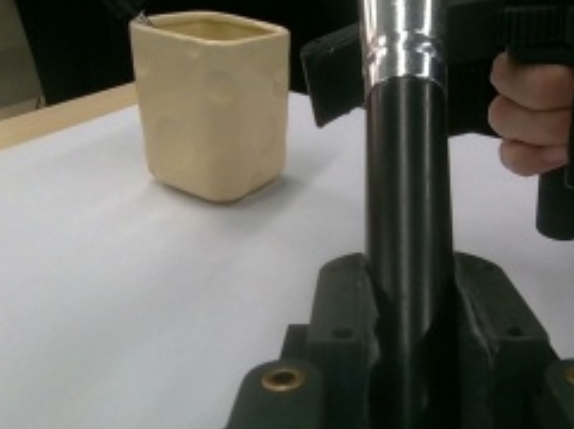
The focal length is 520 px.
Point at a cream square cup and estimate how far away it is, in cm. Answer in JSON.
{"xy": [210, 67], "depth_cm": 30.2}
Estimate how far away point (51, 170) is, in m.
0.37
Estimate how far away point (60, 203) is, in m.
0.34
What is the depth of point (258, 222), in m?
0.35
